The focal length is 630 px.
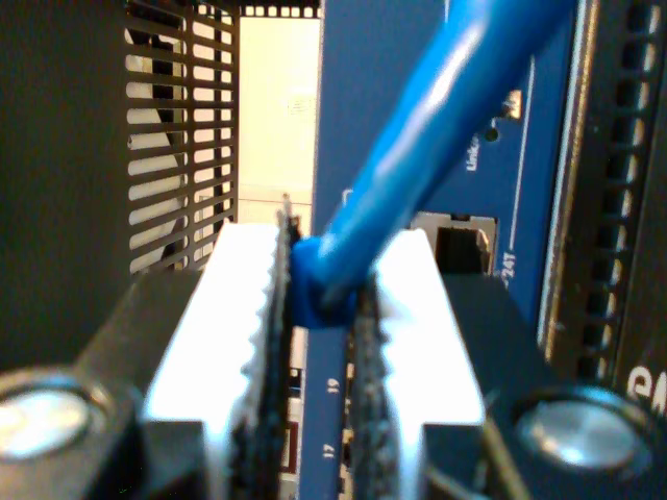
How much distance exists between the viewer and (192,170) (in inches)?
18.96

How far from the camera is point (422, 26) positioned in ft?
0.378

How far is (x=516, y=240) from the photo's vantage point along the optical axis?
11.9 cm

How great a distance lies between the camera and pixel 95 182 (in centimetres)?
35.0

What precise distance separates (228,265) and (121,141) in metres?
0.308

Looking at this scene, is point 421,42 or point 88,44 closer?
point 421,42

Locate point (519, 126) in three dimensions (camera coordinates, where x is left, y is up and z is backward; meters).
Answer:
(-0.032, 0.022, -0.115)

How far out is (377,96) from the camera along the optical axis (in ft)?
0.391

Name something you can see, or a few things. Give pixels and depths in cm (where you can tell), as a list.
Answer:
- open port [459,249]: 12.4 cm
- blue network switch [386,124]
- cable [439,136]

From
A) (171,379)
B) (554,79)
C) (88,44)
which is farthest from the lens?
(88,44)

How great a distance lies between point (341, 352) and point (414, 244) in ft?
0.130

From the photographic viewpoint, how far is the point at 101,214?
35.8 cm

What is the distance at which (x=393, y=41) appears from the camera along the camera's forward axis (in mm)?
117

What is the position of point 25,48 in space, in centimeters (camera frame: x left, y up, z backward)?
(14.3, 9.0, -28.9)

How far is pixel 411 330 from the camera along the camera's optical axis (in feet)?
0.257

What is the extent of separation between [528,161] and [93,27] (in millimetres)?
293

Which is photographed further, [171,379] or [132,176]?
[132,176]
